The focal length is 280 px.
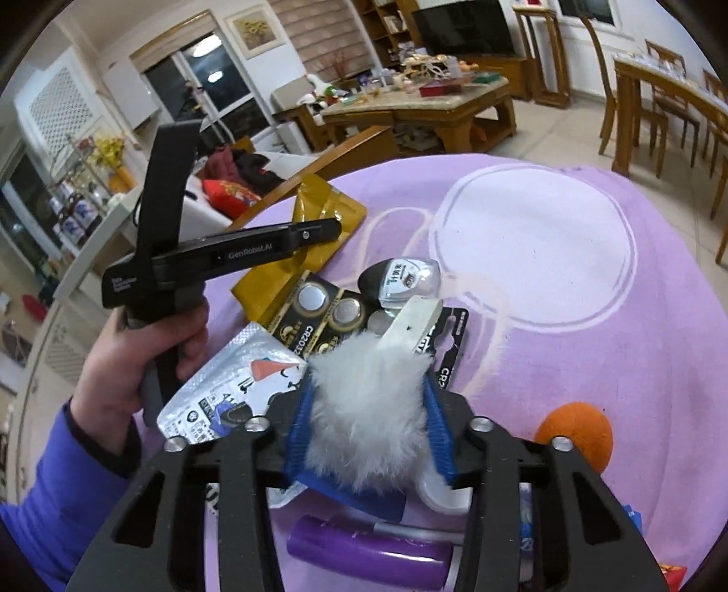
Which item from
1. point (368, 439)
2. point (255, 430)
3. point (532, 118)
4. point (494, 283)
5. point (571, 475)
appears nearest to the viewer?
point (571, 475)

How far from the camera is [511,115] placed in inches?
57.55

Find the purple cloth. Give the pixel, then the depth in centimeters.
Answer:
(546, 345), 14.7 centimeters

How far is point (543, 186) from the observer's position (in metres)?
0.207

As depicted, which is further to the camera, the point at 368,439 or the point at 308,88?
the point at 308,88

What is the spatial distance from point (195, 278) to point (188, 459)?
0.321ft

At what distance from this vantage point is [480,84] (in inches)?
50.28

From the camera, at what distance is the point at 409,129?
5.712 feet

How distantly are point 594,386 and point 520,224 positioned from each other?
13.6 centimetres

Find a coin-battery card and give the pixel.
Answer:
(317, 313)

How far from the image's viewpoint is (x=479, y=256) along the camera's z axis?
0.658ft

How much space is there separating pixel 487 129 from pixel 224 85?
2.807 metres

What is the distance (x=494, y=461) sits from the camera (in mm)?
61

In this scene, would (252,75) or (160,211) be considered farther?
(252,75)

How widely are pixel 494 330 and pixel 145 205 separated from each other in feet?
0.773

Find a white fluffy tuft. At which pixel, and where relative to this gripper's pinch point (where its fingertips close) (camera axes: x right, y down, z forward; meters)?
(366, 410), offset (-0.001, 0.004, -0.026)

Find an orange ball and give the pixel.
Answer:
[575,439]

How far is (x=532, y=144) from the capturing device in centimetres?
146.8

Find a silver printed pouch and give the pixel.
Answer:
(240,388)

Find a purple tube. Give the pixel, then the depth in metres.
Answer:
(364, 546), 0.102 metres

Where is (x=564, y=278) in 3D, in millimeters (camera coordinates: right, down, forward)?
(139, -18, 160)

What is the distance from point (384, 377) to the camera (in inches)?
4.37

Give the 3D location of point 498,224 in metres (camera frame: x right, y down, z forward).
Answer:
(0.109, -0.065, 0.206)
